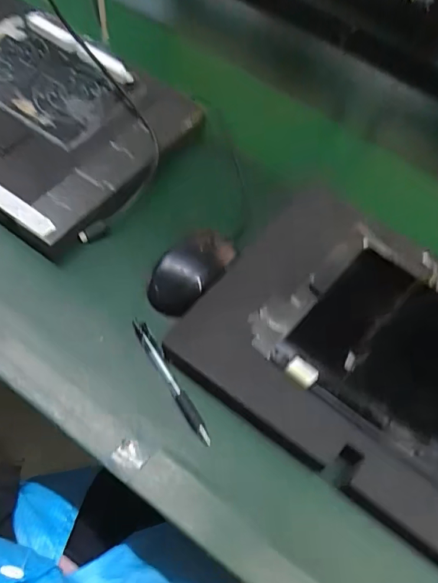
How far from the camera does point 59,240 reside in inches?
18.70

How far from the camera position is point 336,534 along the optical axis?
15.69 inches

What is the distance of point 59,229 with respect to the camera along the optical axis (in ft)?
1.571

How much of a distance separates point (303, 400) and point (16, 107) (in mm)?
444

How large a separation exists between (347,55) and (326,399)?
0.565m

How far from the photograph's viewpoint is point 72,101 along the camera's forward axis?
1.852 feet

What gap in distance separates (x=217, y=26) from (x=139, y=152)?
444 mm

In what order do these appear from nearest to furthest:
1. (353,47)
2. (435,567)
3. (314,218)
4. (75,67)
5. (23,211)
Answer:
(435,567), (23,211), (314,218), (75,67), (353,47)

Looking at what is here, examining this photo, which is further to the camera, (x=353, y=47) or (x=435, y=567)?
(x=353, y=47)

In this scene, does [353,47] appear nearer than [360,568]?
No

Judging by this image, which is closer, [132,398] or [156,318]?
[132,398]

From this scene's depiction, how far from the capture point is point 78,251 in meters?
0.487

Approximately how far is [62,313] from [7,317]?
0.052 m

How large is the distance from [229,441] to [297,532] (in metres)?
0.117

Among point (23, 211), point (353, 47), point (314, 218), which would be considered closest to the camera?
point (23, 211)

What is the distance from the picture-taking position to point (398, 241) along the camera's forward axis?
530 millimetres

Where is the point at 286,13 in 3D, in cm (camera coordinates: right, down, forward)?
(9.6, -41.9, 90.2)

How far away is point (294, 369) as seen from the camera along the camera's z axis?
0.414 meters

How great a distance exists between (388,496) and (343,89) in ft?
2.064

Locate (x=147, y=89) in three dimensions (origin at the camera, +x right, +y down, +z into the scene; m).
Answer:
(-0.089, -0.215, 0.594)

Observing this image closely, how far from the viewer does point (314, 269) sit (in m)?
0.496

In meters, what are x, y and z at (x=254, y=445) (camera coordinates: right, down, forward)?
(0.031, 0.144, 0.393)

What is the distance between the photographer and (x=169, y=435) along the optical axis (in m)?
0.392
